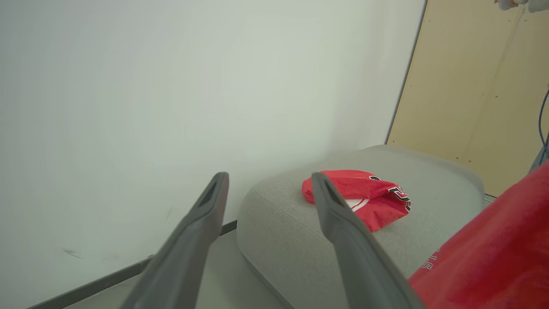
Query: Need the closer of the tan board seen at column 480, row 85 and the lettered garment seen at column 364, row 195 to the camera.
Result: Looks like the lettered garment.
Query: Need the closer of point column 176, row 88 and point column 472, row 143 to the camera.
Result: Looks like point column 176, row 88.
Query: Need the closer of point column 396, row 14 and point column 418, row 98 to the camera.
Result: Looks like point column 396, row 14.
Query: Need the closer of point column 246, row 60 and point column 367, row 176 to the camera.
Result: Looks like point column 367, row 176.
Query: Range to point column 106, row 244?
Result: 62.2 cm, roughly.
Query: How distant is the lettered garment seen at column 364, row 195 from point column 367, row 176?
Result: ~6.6 cm
